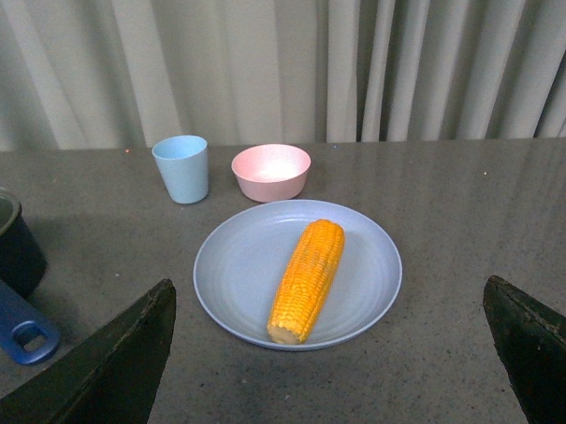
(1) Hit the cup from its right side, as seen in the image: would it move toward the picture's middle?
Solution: no
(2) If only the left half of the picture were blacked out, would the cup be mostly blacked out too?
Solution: yes
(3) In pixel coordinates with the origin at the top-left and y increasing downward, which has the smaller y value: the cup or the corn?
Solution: the cup
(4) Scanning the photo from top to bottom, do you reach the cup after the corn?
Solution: no
